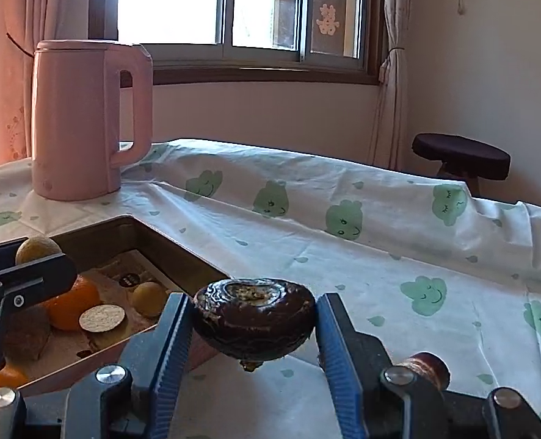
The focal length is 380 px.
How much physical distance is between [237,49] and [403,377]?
165.8 centimetres

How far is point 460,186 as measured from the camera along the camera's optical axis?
16.22 inches

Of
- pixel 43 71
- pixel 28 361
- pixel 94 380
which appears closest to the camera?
pixel 94 380

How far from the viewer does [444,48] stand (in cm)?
213.6

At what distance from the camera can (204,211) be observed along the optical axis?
438 millimetres

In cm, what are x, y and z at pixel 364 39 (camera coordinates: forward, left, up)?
(212.2, -60.5, 113.0)

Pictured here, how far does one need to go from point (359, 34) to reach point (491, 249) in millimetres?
2148

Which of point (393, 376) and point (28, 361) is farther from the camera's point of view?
point (28, 361)

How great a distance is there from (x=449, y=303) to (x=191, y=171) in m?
0.36

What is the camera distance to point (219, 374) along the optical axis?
0.737 ft

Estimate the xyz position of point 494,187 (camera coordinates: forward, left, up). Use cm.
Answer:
(215.7, -148.3, 19.8)

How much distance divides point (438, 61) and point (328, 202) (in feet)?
7.58

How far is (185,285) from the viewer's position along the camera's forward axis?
29.7cm

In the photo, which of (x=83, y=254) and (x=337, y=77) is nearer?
(x=83, y=254)

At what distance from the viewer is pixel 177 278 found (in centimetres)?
30.2

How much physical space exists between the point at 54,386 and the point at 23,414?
110 millimetres

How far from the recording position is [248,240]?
38.8cm

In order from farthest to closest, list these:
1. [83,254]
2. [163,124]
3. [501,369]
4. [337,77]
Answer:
[337,77] > [163,124] > [83,254] > [501,369]

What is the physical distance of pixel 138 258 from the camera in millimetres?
329

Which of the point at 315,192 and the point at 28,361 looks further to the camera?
the point at 315,192

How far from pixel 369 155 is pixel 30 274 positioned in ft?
7.99

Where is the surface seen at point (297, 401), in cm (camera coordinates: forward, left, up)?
(20.8, -1.7, -11.0)

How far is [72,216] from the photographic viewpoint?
41.0 cm
